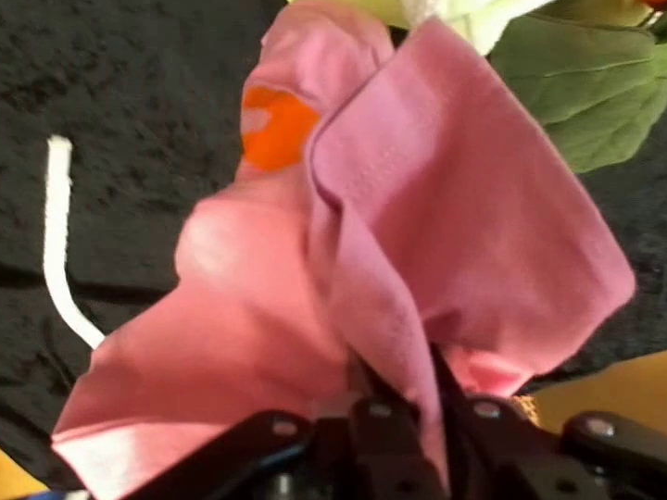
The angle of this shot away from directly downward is 37 deg.
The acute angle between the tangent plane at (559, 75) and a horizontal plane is 34 deg.
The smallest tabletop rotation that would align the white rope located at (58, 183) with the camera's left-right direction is 86 deg.
